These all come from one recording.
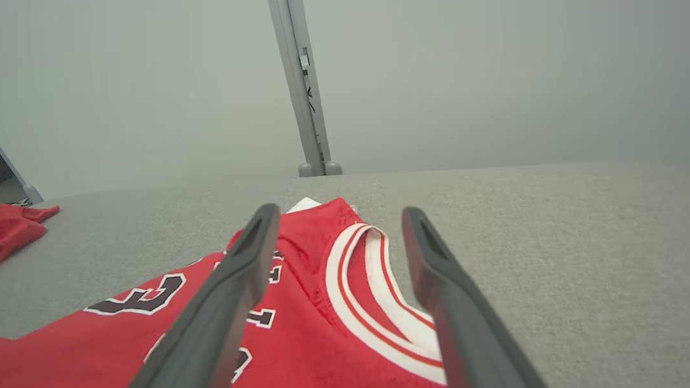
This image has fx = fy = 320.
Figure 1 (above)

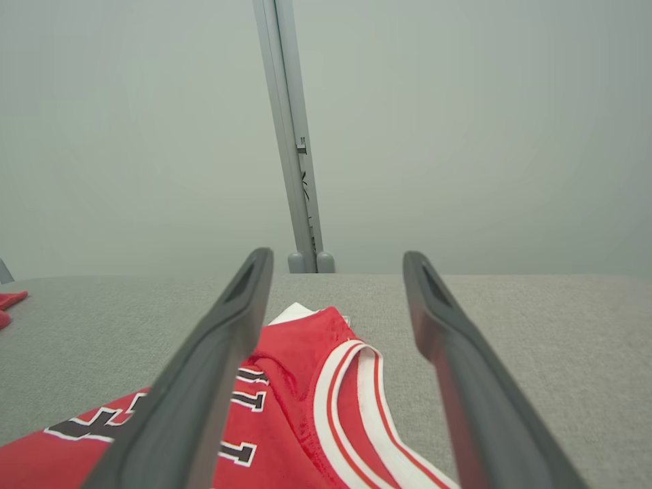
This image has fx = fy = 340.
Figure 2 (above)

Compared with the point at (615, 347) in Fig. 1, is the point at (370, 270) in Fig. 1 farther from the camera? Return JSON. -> {"result": true}
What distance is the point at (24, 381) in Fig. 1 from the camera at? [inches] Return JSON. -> {"result_in": 7.3}
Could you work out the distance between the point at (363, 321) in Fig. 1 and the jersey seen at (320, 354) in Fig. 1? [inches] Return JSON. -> {"result_in": 1.4}
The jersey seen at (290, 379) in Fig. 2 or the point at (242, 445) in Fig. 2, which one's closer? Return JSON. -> {"result": "point at (242, 445) in Fig. 2"}
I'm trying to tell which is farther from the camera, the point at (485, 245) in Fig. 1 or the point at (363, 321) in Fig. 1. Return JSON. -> {"result": "point at (485, 245) in Fig. 1"}
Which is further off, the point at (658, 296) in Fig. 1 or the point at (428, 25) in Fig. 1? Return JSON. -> {"result": "point at (428, 25) in Fig. 1"}
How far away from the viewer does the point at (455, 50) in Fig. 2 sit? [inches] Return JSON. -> {"result_in": 21.4}
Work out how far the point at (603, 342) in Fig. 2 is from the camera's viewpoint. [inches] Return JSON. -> {"result_in": 11.0}
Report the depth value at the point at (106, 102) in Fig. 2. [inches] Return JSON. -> {"result_in": 28.2}
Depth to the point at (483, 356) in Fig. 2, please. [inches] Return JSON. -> {"result_in": 2.7}
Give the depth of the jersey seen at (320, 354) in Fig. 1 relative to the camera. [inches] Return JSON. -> {"result_in": 7.5}
